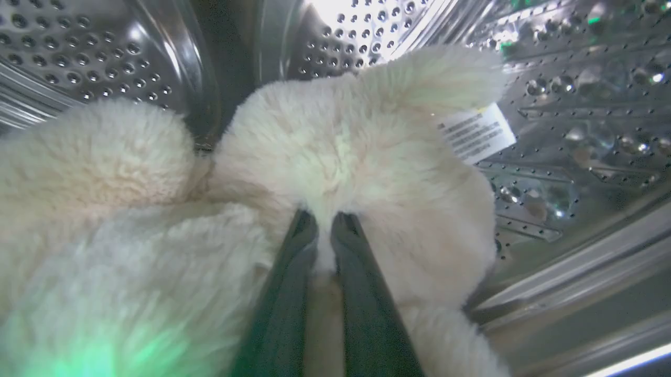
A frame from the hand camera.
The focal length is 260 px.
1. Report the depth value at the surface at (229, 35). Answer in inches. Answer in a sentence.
Along the camera's viewing axis, the surface at (229, 35) is 9.7 in out.
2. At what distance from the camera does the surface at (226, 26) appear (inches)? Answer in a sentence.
The estimated depth of the surface at (226, 26) from the camera is 9.5 in.
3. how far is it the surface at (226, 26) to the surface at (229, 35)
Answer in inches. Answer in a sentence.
The surface at (226, 26) and the surface at (229, 35) are 0.3 in apart.
